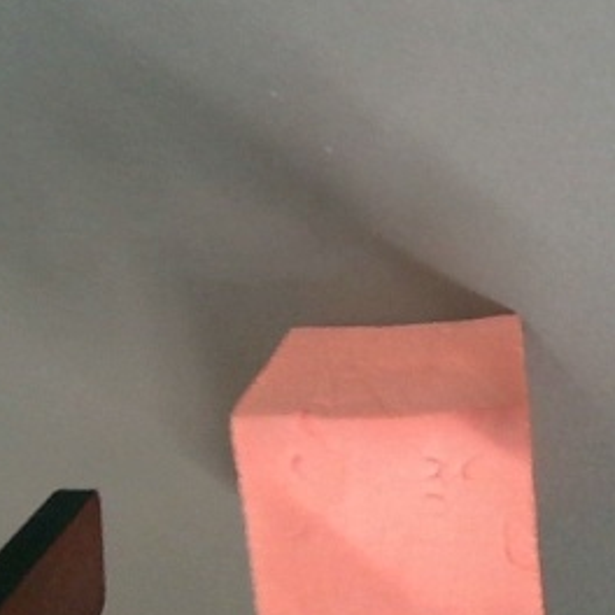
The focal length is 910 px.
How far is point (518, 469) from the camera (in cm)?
17.8
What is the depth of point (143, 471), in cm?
25.3
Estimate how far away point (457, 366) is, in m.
0.20
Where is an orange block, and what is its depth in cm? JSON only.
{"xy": [380, 436], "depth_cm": 18.0}
